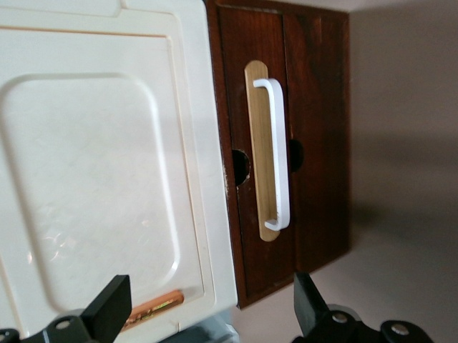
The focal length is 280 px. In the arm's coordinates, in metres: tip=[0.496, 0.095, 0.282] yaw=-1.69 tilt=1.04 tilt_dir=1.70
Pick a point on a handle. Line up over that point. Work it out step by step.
Handle: at (279, 157)
Going straight down, the gripper lands at: (440, 170)
Error right in the picture ~ -0.092 m
Error up in the picture ~ 0.018 m
Picture right, in the arm's axes = (cos(yaw), sin(yaw)) = (cos(-1.69), sin(-1.69)) = (-0.119, -0.993)
Picture up, in the arm's axes = (-sin(yaw), cos(yaw)) = (0.993, -0.119)
Move = error right * picture right + error up * picture up = -0.092 * (-0.119, -0.993) + 0.018 * (0.993, -0.119) = (0.029, 0.089) m
Target = tip + move = (0.496, 0.095) + (0.029, 0.089) = (0.525, 0.184) m
Distance to move = sqrt(0.029**2 + 0.089**2) = 0.094 m
Already lined up (within 0.02 m)? 0.094 >= 0.02, so no
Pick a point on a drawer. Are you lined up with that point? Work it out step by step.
Drawer: at (314, 143)
Going straight down, the gripper lands at: (440, 170)
Error right in the picture ~ -0.121 m
Error up in the picture ~ 0.015 m
Picture right, in the arm's axes = (cos(yaw), sin(yaw)) = (cos(-1.69), sin(-1.69)) = (-0.119, -0.993)
Picture up, in the arm's axes = (-sin(yaw), cos(yaw)) = (0.993, -0.119)
Move = error right * picture right + error up * picture up = -0.121 * (-0.119, -0.993) + 0.015 * (0.993, -0.119) = (0.029, 0.118) m
Target = tip + move = (0.496, 0.095) + (0.029, 0.118) = (0.525, 0.213) m
Distance to move = sqrt(0.029**2 + 0.118**2) = 0.122 m
Lined up (within 0.02 m)? 0.122 >= 0.02, so no
